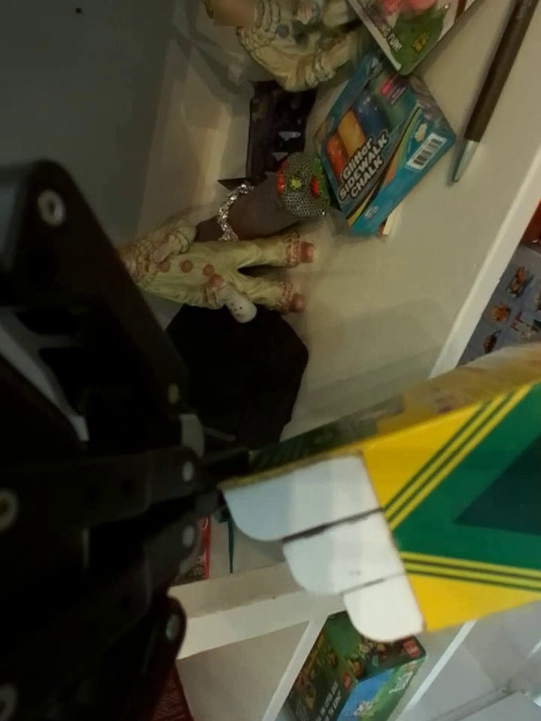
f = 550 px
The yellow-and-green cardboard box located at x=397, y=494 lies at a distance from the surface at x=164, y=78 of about 22.1 in.
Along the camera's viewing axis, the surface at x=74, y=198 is 3.6 in out.
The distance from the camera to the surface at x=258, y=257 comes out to 18.9 in.
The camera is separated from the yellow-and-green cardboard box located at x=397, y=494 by 5.2 in.
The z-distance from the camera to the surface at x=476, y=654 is 39.4 in.
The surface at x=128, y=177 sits 23.8 in from the camera.
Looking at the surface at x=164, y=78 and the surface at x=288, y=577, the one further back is the surface at x=164, y=78.
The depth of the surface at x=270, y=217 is 17.8 in.
